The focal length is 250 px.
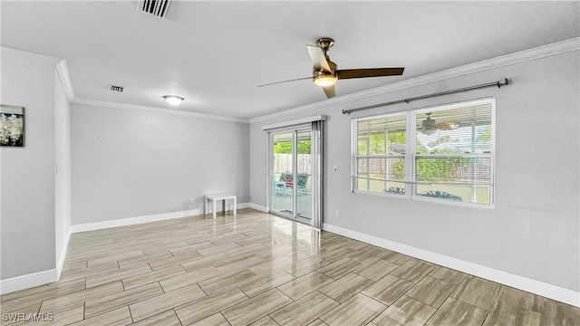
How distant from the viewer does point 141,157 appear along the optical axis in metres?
5.36

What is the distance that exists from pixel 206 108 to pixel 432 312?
204 inches

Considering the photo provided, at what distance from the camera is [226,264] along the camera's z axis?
10.9 ft

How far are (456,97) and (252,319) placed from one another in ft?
11.3

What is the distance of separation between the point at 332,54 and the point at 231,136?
4541mm

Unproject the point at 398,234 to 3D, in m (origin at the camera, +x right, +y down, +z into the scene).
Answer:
(1.64, 1.09, 3.80)

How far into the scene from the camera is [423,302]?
8.18ft

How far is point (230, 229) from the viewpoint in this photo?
4914mm

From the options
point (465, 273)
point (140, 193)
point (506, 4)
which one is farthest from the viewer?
point (140, 193)

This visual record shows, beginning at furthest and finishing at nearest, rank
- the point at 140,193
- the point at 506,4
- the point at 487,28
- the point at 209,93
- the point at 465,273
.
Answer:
1. the point at 140,193
2. the point at 209,93
3. the point at 465,273
4. the point at 487,28
5. the point at 506,4

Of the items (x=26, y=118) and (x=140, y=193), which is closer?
(x=26, y=118)

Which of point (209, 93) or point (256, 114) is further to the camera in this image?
point (256, 114)

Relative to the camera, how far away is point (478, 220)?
9.91ft

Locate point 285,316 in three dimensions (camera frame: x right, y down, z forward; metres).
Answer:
(-0.04, 1.38, 2.25)

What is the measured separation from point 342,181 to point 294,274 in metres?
2.07

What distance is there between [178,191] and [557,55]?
6.50 metres

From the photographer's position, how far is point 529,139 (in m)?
2.67

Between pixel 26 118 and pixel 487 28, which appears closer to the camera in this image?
pixel 487 28

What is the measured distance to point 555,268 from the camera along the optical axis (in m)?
2.54

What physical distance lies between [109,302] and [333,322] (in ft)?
7.10

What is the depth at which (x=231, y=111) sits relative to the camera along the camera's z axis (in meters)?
5.88

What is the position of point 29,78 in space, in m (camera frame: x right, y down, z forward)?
(-2.79, -0.91, 2.68)

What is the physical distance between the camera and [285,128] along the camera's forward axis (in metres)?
5.80
